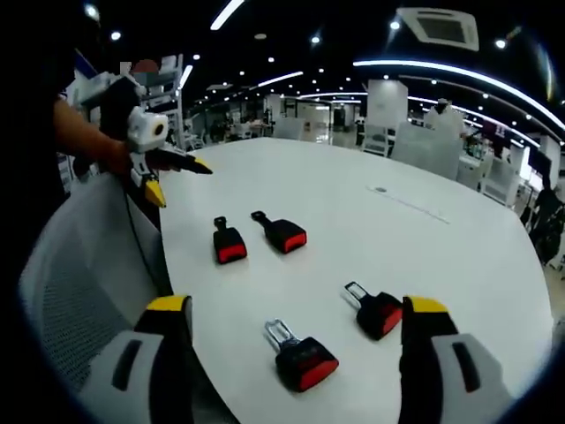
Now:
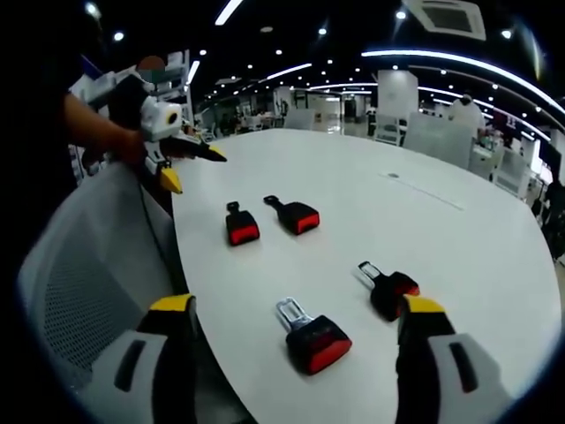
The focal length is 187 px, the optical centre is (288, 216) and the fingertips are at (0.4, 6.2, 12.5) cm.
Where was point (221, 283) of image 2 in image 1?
[209, 302]
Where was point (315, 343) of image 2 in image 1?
[304, 363]
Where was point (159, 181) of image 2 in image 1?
[144, 194]
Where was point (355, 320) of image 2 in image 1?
[342, 340]
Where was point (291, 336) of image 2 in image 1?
[280, 356]
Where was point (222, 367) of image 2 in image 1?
[213, 383]
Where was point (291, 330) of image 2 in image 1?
[280, 350]
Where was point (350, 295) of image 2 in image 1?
[337, 316]
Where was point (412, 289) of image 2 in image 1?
[398, 309]
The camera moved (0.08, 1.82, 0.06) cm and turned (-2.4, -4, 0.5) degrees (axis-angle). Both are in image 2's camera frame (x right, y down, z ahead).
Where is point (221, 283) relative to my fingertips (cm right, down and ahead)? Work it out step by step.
Match in image 1: (209, 302)
Lens distortion: too large to triangulate
Depth by eye ≈ 22.8 cm
Right of the camera ≈ -9.0 cm
Down from the camera ≈ 8.9 cm
Offset = (right, down, depth) − fingertips = (-9.0, 8.9, 22.8) − (0.4, 6.2, 12.5) = (-9.4, 2.7, 10.3) cm
Would closing now pinch that exact spot? no
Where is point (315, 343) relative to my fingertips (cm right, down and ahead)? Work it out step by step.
Match in image 1: (304, 363)
Lens distortion: too large to triangulate
Depth by eye ≈ 13.3 cm
Right of the camera ≈ 2.4 cm
Down from the camera ≈ 11.0 cm
Offset = (right, down, depth) − fingertips = (2.4, 11.0, 13.3) − (0.4, 6.2, 12.5) = (2.0, 4.8, 0.8) cm
Would closing now pinch that exact spot? no
